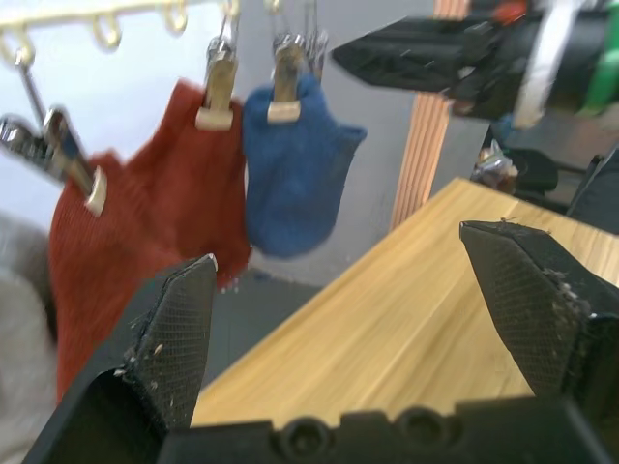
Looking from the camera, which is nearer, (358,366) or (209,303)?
(209,303)

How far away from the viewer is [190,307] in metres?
0.086

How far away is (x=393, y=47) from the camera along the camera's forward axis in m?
0.195

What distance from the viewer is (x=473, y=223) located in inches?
4.19

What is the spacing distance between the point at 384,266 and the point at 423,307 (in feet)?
0.205

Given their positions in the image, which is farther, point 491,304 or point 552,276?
point 491,304

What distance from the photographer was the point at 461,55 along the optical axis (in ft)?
0.610

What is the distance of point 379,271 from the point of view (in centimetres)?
40.2

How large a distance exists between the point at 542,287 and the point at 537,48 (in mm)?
158

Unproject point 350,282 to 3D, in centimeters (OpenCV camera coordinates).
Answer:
(4.0, 5.3, 38.6)

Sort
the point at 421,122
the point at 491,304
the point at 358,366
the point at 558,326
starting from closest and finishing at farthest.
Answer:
the point at 558,326 < the point at 491,304 < the point at 358,366 < the point at 421,122

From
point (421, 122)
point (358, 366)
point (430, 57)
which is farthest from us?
point (421, 122)

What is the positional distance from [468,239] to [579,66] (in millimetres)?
130

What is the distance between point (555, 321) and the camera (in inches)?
2.64

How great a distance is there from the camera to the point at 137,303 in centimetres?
7.4

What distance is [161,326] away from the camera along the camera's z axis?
71mm

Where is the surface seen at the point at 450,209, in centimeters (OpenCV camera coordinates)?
(18.4, -2.7, 50.5)

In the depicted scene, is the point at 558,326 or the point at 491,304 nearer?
the point at 558,326

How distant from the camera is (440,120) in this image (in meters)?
0.428

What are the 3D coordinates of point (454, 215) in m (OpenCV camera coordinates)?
(0.185, -0.019, 0.494)

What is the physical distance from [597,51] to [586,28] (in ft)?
0.039

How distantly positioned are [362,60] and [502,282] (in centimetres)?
15.6

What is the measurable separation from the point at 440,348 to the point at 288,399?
139 mm
